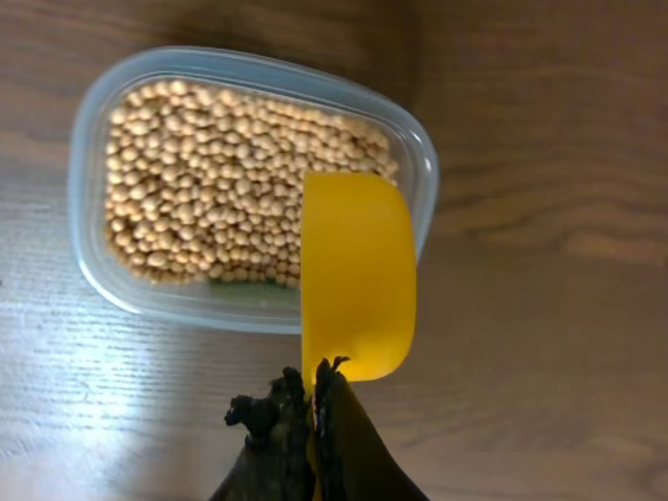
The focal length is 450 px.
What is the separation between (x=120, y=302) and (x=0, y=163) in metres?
0.112

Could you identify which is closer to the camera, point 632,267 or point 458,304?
point 458,304

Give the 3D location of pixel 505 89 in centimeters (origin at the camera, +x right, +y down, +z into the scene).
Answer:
(10.6, -10.0, 28.9)

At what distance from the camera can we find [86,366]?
273mm

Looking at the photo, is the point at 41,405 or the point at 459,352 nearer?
the point at 41,405

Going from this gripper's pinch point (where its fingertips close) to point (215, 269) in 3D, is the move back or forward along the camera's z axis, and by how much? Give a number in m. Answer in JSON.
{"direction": "forward", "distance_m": 0.126}

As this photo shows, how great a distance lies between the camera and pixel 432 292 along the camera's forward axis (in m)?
0.325

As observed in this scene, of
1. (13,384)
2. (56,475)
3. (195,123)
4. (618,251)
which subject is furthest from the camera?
(618,251)

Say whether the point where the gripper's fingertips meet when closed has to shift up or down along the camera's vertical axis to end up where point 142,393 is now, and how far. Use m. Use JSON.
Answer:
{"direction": "down", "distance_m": 0.060}

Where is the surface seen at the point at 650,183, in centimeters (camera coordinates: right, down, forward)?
(22.8, -4.9, 34.5)

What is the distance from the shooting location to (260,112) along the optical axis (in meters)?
0.210

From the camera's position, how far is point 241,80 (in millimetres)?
186

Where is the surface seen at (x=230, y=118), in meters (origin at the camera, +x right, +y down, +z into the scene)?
(-0.048, -0.061, 0.205)

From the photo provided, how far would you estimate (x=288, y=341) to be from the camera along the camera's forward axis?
30.7cm

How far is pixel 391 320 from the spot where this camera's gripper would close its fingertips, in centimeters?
3.3

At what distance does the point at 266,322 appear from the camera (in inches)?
8.46

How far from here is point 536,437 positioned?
15.88 inches

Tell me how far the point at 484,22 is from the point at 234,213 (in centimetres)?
18.7

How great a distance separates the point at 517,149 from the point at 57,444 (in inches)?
14.23

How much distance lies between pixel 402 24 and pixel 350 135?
0.086m

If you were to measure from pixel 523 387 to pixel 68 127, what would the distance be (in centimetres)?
37.4

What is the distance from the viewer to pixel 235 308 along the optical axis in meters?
0.214

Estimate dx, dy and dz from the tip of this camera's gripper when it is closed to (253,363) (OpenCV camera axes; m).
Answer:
(-0.047, 0.043, 0.210)

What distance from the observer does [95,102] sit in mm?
165

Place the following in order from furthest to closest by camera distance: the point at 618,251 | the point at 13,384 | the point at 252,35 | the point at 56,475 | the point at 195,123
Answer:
1. the point at 618,251
2. the point at 56,475
3. the point at 13,384
4. the point at 252,35
5. the point at 195,123

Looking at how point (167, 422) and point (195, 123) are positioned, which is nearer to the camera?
point (195, 123)

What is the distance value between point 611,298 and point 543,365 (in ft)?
0.243
